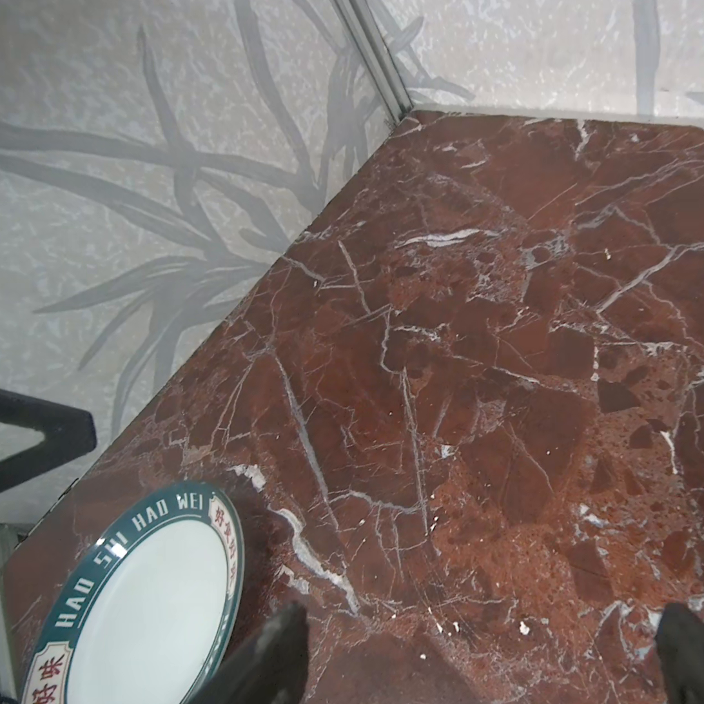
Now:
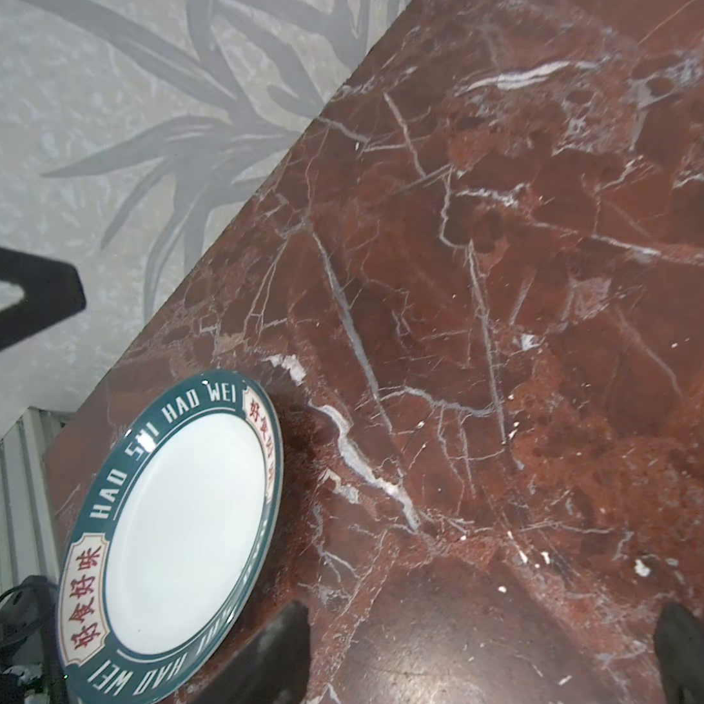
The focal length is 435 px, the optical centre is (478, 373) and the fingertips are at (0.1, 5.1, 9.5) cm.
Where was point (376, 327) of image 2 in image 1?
[327, 439]
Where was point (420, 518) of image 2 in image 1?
[359, 602]
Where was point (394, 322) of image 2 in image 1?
[342, 435]
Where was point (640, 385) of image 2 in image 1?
[525, 484]
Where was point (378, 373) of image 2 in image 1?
[328, 479]
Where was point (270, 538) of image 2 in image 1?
[231, 631]
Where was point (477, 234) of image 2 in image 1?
[409, 362]
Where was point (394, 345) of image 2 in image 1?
[342, 455]
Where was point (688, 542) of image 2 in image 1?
[555, 604]
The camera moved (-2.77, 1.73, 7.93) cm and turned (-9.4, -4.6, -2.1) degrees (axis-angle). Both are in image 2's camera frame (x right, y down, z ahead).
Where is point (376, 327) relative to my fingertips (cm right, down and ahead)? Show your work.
Match in image 1: (327, 439)
Lens distortion: small, but non-square pixels can throw off triangulation
Estimated depth ≈ 30.9 cm
Right of the camera ≈ -7.3 cm
Down from the camera ≈ -3.1 cm
From the fingertips = (right, down, depth) - fingertips = (-7.3, -3.1, 30.9) - (0.1, 5.1, 9.5) = (-7.4, -8.2, 21.4) cm
Between the fingers? no
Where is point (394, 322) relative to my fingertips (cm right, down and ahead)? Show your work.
Match in image 1: (342, 435)
Lens distortion: small, but non-square pixels can throw off triangulation
Estimated depth ≈ 30.4 cm
Right of the camera ≈ -5.9 cm
Down from the camera ≈ -3.3 cm
From the fingertips = (right, down, depth) - fingertips = (-5.9, -3.3, 30.4) - (0.1, 5.1, 9.5) = (-6.0, -8.4, 20.9) cm
Between the fingers? no
